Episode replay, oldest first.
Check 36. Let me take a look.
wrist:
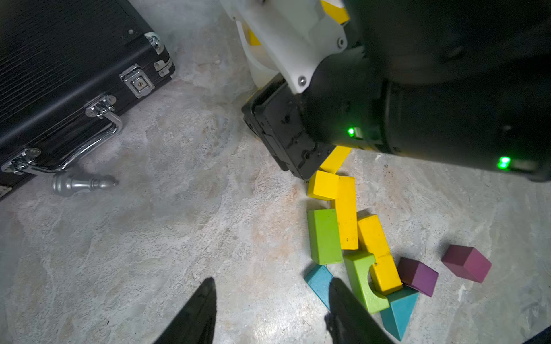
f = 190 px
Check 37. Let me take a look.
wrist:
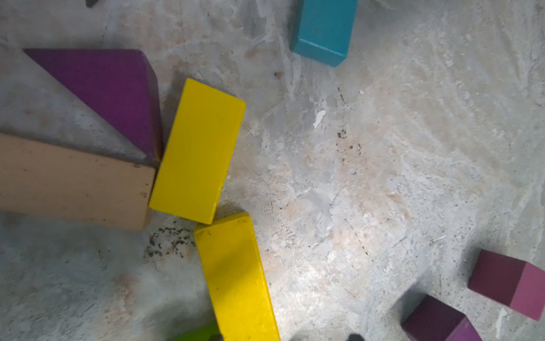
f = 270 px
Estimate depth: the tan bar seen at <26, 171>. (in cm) 11.9 centimeters
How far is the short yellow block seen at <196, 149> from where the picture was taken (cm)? 13.3 centimeters
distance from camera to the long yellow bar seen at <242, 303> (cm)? 13.7 centimeters
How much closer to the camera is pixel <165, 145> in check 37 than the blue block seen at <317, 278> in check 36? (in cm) 9.4 centimeters
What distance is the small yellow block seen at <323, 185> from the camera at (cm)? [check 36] 24.5 centimeters
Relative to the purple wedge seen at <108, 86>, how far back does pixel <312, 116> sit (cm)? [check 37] 4.9 centimeters
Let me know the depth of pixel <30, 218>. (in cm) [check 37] 13.2 centimeters
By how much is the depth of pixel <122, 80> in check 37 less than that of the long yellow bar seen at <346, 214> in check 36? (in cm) 14.3 centimeters
